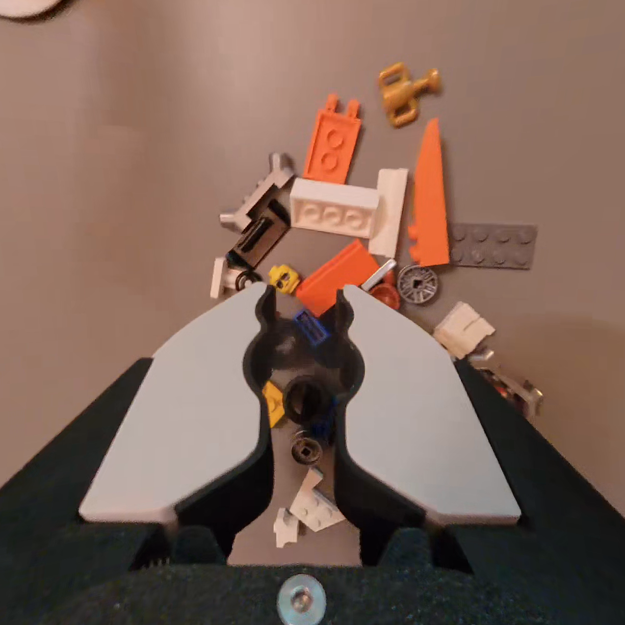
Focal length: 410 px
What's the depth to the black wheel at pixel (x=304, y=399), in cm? 17.9
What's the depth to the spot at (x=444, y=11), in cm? 14.4
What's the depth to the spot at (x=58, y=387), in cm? 19.2
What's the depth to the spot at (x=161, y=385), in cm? 8.5
